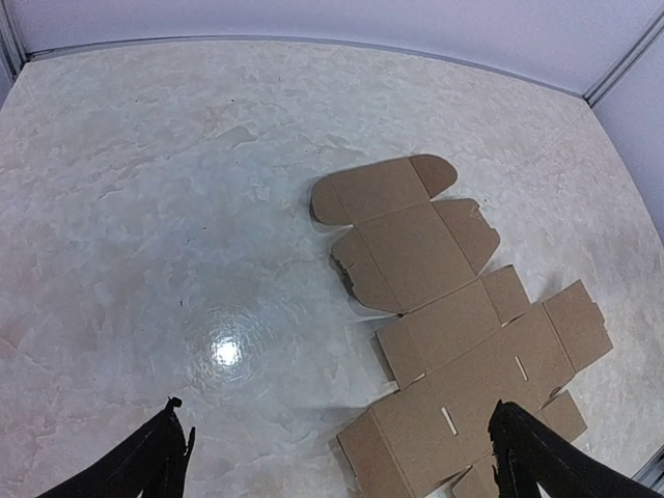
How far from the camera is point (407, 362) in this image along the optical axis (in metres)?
0.31

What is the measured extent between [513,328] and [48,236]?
1.589 ft

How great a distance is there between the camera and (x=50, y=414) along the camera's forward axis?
0.714ft

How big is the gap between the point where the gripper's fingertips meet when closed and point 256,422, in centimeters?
20.0

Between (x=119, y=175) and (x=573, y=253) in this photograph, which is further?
(x=573, y=253)

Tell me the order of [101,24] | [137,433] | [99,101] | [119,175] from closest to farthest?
[137,433], [119,175], [99,101], [101,24]

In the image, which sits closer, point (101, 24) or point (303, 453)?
point (303, 453)

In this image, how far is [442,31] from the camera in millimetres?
534

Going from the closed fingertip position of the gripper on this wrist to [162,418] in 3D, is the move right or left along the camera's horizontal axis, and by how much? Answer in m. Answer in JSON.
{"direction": "left", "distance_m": 0.047}

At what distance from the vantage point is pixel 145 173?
33.2 cm

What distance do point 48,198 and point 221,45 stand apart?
1.003 ft

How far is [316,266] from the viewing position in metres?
0.34

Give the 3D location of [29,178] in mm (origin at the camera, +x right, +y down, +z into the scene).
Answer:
(-327, -76, 294)

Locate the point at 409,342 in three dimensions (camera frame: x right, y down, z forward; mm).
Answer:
(69, 85, 323)

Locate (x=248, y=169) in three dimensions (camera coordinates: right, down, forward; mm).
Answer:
(-86, -81, 361)

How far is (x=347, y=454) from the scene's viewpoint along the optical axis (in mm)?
266

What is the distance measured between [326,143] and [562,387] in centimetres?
39.0

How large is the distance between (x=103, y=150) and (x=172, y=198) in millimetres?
109

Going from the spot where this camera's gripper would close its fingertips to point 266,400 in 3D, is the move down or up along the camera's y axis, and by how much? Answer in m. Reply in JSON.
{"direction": "down", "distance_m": 0.070}

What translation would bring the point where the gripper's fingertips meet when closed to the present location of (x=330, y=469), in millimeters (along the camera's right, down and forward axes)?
(-4, 127, 166)

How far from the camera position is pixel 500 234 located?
410 millimetres

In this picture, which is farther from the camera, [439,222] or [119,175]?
[439,222]

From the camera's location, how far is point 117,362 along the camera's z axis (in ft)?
0.83

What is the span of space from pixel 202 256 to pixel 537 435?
11.60 inches

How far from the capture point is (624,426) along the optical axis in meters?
0.34

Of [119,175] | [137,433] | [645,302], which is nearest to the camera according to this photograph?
[137,433]

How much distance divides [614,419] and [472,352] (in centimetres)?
25.4
